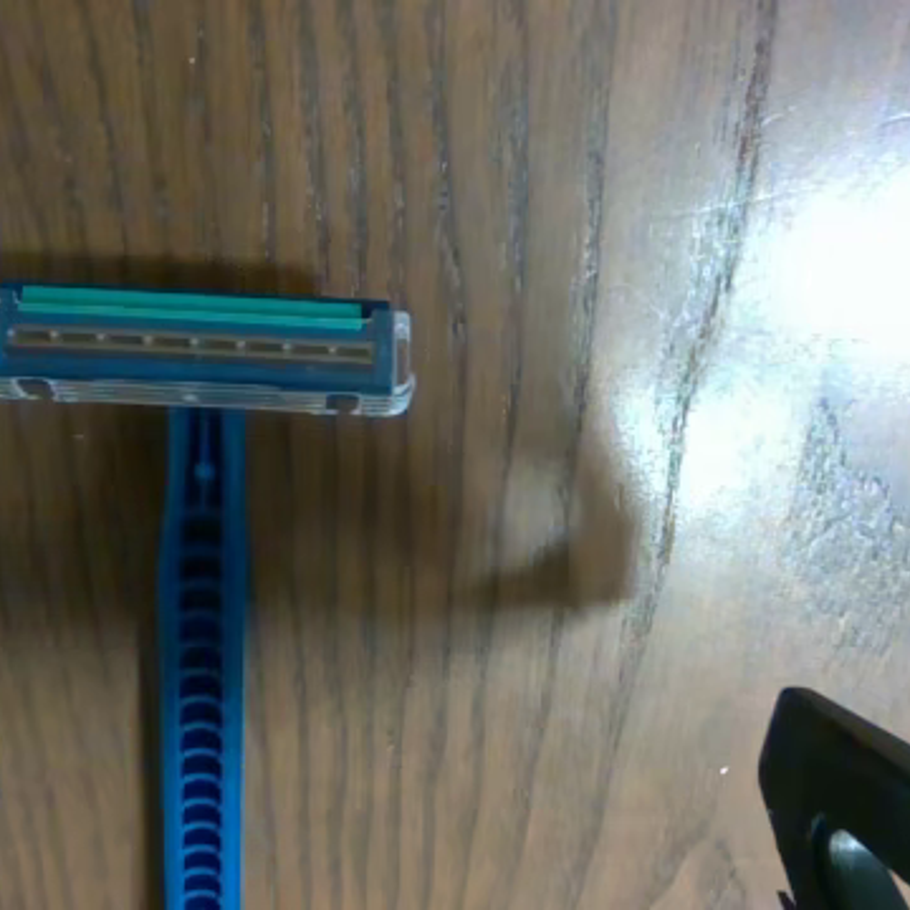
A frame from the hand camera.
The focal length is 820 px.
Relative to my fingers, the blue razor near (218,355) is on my left.
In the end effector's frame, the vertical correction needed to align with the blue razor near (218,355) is 46 mm up.
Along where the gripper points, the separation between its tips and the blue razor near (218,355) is 6 mm.
